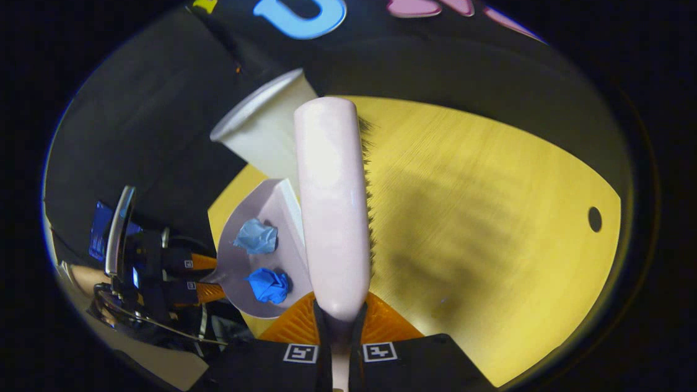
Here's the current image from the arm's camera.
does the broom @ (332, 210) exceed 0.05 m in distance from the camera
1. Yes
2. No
1. Yes
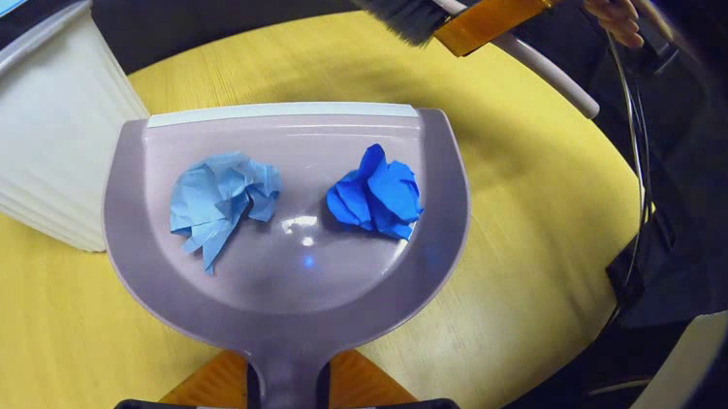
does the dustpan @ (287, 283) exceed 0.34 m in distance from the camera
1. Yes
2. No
2. No
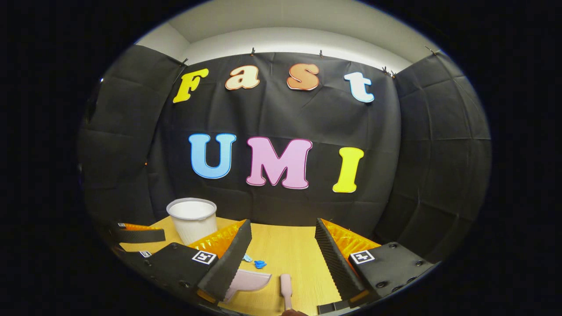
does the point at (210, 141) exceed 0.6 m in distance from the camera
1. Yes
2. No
1. Yes
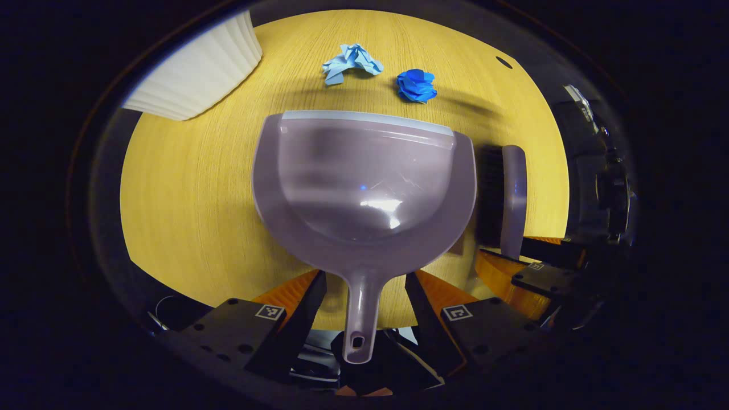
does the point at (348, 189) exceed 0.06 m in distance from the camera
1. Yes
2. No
1. Yes
